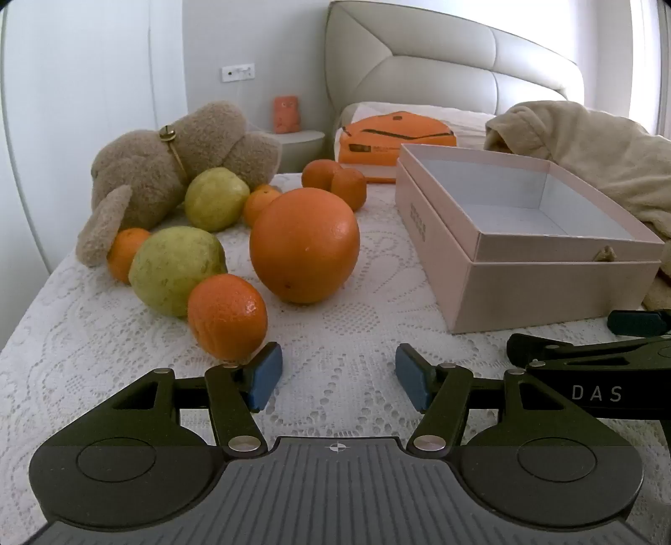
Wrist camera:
Q1. Estimate how far the spot at pixel (405,334) lies from the spot at pixel (566,364) in the physical scene. I need it in m. Use a full sentence.
A1. A straight line from the spot at pixel (566,364) to the spot at pixel (405,334) would be 0.095 m long.

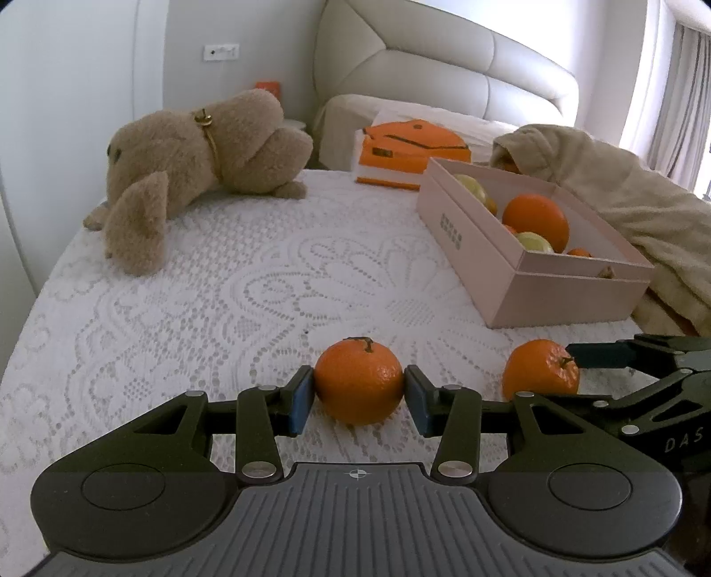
Q2. Estimate how far the spot at pixel (491,283) lies from the spot at pixel (289,504) in the physical scene. I need it in m. Use a full sentence.
A2. A straight line from the spot at pixel (289,504) to the spot at pixel (491,283) would be 0.211 m long.

